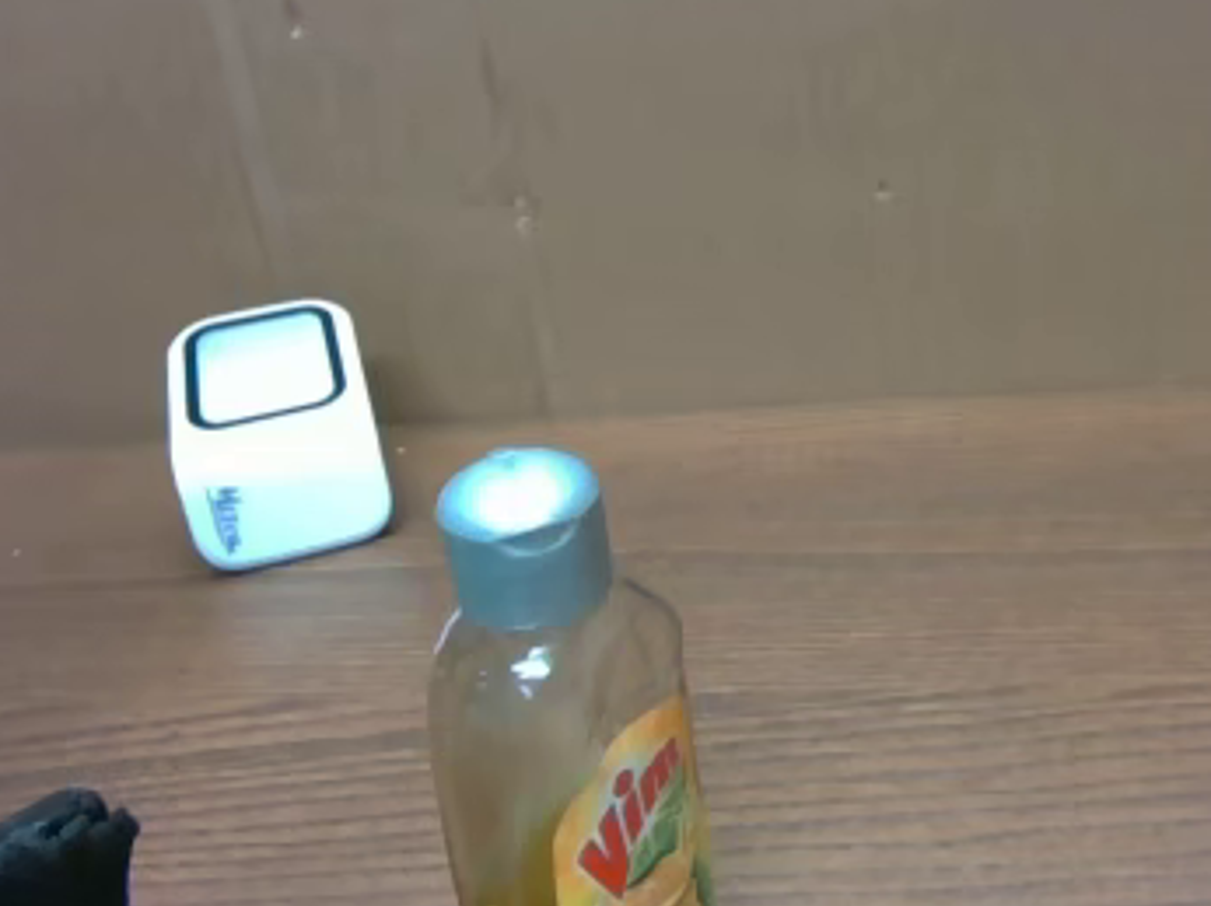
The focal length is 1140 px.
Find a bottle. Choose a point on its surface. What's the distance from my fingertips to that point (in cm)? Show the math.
Where the fingertips would meet: at (726, 856), depth ≈ 9.5 cm
Bottle: at (572, 799), depth ≈ 22.0 cm
Forward = object depth - fingertip depth = 22.0 - 9.5 = 12.5 cm
Right of the fingertips ≈ -3.0 cm
Down from the fingertips ≈ 3.5 cm
Straight-line distance = √(forward² + right² + down²) = √(12.5² + (-3.0)² + 3.5²) = 13.3 cm
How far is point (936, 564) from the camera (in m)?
0.478
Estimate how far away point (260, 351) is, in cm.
55.6
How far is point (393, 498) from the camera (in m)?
0.582
